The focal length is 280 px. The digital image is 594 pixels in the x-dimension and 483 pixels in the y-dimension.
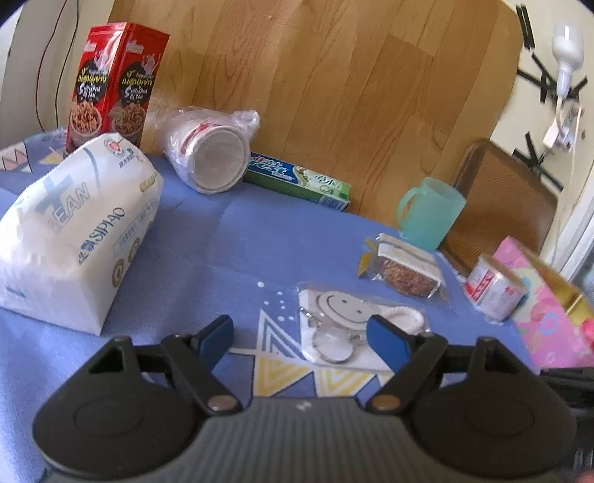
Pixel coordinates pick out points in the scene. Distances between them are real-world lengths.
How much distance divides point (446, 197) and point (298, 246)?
0.918ft

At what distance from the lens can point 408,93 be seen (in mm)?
372

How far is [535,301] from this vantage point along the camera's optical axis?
0.847ft

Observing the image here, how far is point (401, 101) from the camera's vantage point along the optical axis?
380 millimetres

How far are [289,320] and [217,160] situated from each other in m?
0.208

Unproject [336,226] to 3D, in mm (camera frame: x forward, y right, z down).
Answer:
(342, 43, -35)

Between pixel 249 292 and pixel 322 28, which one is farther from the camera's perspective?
pixel 322 28

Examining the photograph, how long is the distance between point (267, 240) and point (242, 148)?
0.426 feet

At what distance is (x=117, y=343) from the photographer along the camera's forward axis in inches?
3.08

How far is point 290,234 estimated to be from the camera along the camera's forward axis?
283 mm

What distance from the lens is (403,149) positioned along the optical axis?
426mm

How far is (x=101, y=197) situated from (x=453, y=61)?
1.690 feet

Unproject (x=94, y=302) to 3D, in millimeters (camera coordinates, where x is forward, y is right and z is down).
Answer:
(103, -100, 23)

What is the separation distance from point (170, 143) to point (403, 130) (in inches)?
14.10

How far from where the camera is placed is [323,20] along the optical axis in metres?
0.309

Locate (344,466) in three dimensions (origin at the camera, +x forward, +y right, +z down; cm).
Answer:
(3.9, 0.8, 3.9)

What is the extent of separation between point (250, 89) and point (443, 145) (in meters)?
0.343

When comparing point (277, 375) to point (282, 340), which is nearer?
point (277, 375)

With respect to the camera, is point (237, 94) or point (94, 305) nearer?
point (94, 305)

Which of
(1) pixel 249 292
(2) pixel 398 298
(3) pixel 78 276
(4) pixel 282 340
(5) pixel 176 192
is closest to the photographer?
(3) pixel 78 276

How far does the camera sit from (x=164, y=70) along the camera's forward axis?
33.9cm

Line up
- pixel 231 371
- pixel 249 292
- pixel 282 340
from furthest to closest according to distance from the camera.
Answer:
1. pixel 249 292
2. pixel 282 340
3. pixel 231 371

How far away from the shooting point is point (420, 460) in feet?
0.127
